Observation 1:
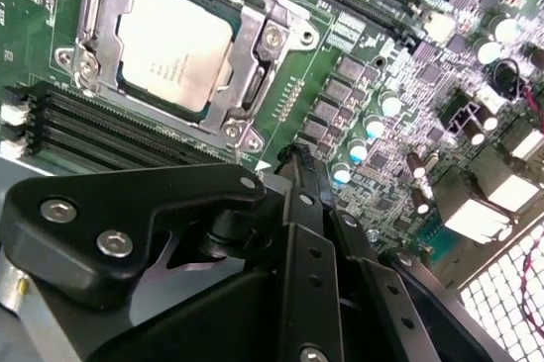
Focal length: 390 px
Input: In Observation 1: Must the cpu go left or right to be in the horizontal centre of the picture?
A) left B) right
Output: B)
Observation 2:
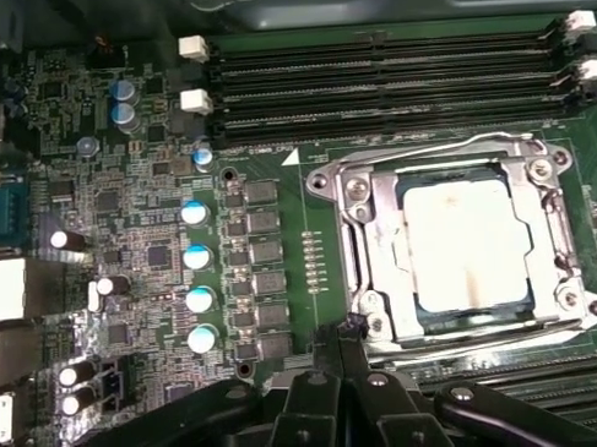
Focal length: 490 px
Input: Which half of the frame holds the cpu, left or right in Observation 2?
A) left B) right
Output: B)
